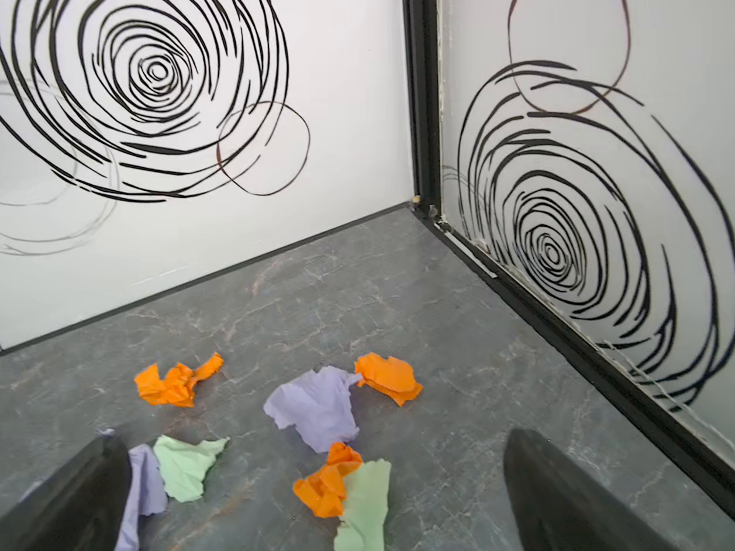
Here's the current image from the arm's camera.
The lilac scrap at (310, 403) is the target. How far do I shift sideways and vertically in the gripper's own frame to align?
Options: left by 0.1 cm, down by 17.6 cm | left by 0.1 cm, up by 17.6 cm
left by 0.1 cm, down by 17.6 cm
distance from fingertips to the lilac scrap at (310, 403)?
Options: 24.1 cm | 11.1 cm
24.1 cm
